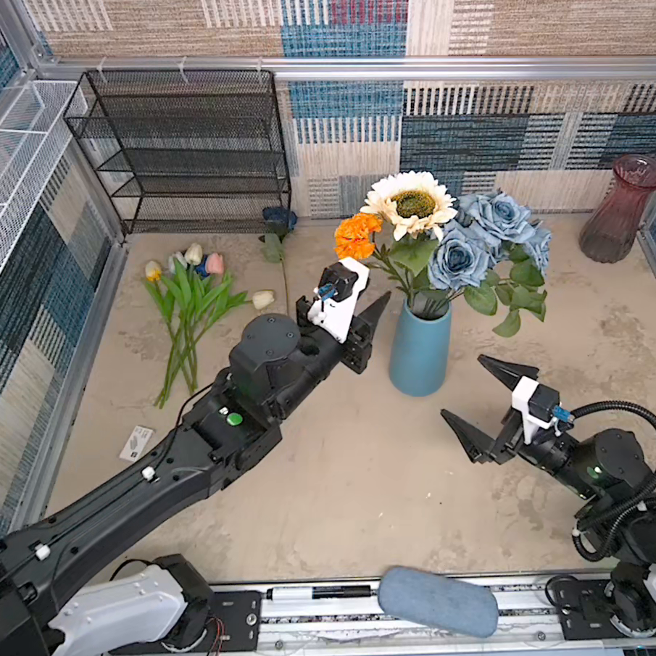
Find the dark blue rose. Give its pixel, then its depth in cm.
(282, 216), 117.4 cm
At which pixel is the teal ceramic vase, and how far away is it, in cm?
(420, 350), 84.3 cm
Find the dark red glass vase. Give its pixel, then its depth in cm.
(609, 228), 110.5 cm
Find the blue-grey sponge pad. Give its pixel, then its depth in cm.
(407, 594), 74.0 cm
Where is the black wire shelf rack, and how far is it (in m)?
(176, 151), 1.130 m
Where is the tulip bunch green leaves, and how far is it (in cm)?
(198, 289), 107.3 cm
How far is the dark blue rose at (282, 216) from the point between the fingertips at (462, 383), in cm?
59.3
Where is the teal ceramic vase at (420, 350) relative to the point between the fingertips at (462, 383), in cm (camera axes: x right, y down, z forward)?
-4.5, -3.1, 9.9
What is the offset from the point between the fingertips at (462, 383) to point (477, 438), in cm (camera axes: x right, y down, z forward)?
0.8, 5.7, -6.1
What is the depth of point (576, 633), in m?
0.734
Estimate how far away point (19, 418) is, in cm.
90.2
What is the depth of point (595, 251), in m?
1.149
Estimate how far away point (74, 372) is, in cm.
104.5
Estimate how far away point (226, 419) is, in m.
0.555
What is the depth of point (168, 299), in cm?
108.5
